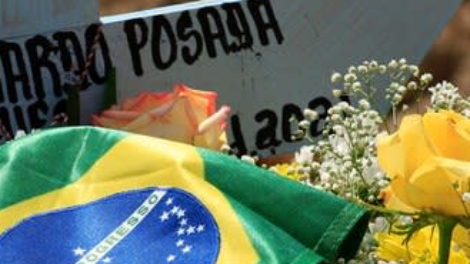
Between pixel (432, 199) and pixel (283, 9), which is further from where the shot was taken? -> Farther: pixel (283, 9)
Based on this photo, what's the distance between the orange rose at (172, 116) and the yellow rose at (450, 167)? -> About 18.3 cm.
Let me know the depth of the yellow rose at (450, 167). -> 91.8 cm, roughly.
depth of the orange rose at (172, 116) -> I'd estimate 105.8 cm.
